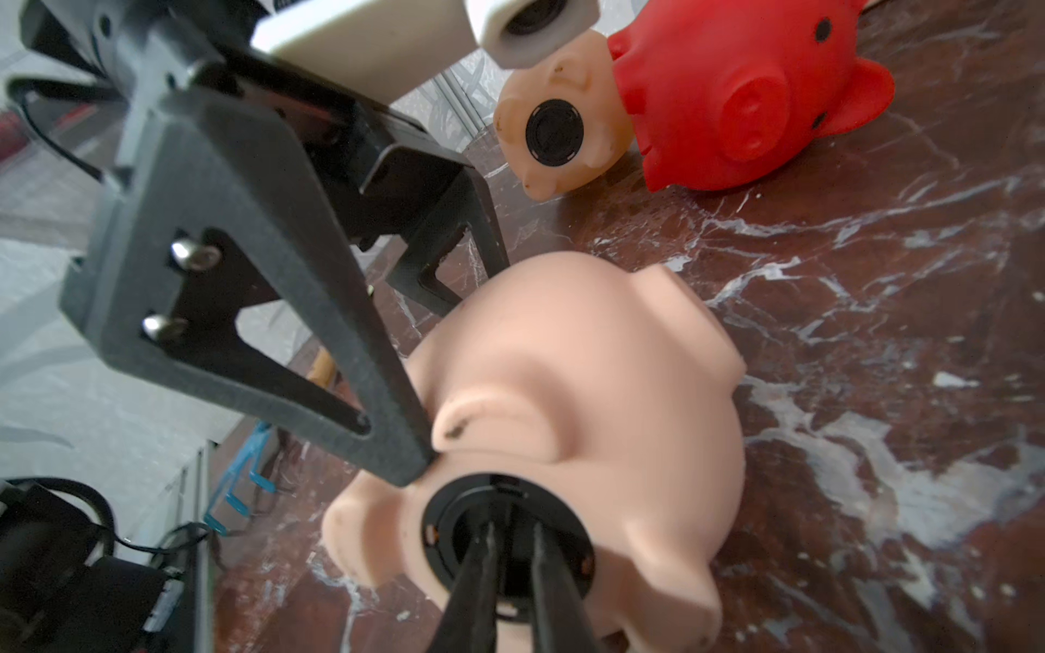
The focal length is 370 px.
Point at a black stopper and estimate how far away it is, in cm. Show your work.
Location: (553, 131)
Edge pixels: (525, 133), (583, 133)
Apparent span = 583 - 525 = 58 px
True span ≈ 4.5 cm
Depth = focal length × true span / apparent span = 370 × 4.5 / 58 = 28.7 cm
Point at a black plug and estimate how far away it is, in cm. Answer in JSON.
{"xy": [442, 526], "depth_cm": 9.4}
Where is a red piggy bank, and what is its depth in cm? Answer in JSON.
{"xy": [736, 96], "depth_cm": 16.0}
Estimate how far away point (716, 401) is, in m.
0.090
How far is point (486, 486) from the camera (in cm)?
8.7
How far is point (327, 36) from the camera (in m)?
0.096
